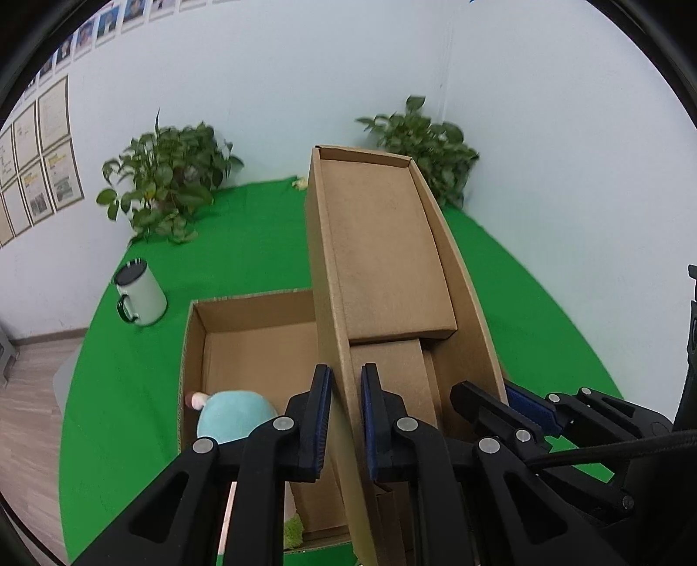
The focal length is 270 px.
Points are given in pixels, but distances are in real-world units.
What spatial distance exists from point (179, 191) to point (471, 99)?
3.521ft

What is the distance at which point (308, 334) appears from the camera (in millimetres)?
475

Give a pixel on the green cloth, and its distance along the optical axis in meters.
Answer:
(131, 392), 0.354 meters

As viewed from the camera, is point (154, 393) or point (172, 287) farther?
point (172, 287)

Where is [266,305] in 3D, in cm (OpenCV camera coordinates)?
(-13.8, 0.6, 43.7)

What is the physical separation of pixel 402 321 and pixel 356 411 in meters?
0.066

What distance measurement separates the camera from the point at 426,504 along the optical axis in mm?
45

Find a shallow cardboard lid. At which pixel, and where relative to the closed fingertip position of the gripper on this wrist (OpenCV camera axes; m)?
(384, 244), offset (0.023, -0.072, 0.039)

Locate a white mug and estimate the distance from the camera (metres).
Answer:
(142, 298), 0.419 metres

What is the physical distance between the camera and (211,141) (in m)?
0.771

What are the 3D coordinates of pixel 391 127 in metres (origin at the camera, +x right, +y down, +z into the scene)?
(0.165, -0.671, 0.864)

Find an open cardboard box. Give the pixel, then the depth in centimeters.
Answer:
[262, 344], 45.2 centimeters

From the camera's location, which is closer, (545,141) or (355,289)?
(355,289)

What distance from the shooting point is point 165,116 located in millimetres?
664

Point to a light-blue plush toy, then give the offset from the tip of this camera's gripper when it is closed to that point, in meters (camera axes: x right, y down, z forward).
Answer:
[238, 414], offset (-0.130, 0.097, 0.147)

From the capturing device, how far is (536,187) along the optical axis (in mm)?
585

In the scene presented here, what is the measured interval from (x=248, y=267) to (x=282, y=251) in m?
0.101

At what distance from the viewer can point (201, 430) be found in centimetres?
25.3

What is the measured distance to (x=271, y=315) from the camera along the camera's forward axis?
455 millimetres

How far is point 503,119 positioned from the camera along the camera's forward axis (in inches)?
24.09

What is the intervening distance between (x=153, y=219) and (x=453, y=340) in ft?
2.800

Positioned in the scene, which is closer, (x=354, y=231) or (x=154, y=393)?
(x=354, y=231)
